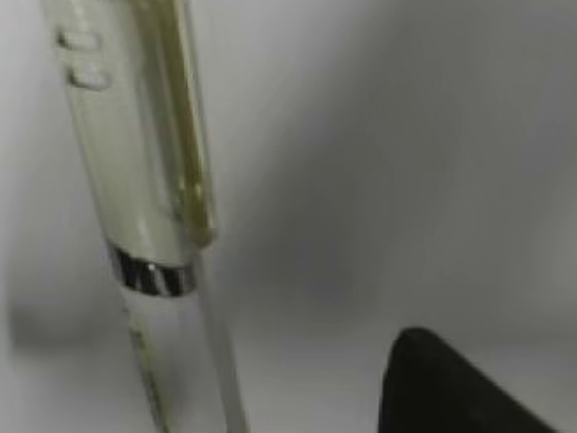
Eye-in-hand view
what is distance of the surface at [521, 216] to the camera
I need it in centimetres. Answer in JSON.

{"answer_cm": 12.6}

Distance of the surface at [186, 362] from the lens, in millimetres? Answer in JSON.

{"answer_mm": 126}

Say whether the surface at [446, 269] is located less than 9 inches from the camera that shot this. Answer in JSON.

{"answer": true}

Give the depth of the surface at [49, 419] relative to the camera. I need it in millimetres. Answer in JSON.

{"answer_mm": 140}

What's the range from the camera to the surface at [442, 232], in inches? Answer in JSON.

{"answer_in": 5.0}

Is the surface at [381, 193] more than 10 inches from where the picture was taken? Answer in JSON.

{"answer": false}

